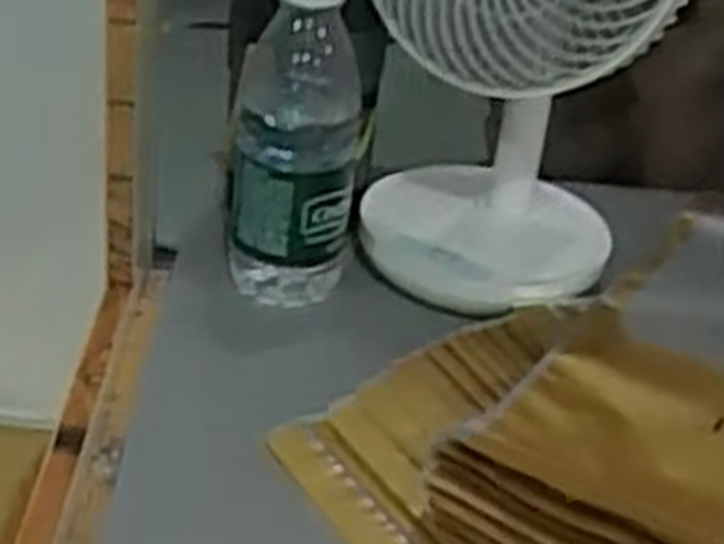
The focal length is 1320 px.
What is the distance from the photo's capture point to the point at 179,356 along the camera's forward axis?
65.4 centimetres

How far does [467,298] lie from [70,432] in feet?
0.702

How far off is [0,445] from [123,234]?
6.61 inches

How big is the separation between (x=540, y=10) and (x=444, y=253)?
13.9 cm

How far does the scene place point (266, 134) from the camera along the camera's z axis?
2.121 ft

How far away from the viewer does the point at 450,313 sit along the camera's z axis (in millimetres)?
666

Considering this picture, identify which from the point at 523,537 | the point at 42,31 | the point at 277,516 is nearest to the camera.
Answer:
the point at 523,537

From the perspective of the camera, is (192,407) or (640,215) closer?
(192,407)

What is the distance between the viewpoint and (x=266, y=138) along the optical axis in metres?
0.644

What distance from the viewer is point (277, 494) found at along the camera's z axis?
0.640 meters

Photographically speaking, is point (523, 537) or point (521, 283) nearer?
point (523, 537)

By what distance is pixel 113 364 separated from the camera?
625mm

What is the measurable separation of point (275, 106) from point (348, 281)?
0.321 ft

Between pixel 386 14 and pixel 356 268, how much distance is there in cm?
13.1

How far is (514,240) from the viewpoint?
0.707 meters

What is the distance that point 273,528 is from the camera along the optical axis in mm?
641

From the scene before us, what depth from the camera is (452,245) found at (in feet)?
2.296

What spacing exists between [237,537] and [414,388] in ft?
0.402

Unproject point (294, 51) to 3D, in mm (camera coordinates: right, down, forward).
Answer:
(-34, -109, 655)

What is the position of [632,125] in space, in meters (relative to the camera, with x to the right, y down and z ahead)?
(0.252, -0.137, 1.257)

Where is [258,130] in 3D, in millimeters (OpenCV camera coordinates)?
(-51, -70, 651)

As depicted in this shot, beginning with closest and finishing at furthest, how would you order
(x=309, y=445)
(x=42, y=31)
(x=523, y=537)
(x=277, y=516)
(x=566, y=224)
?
1. (x=523, y=537)
2. (x=309, y=445)
3. (x=277, y=516)
4. (x=566, y=224)
5. (x=42, y=31)

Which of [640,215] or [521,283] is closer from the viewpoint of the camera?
[521,283]
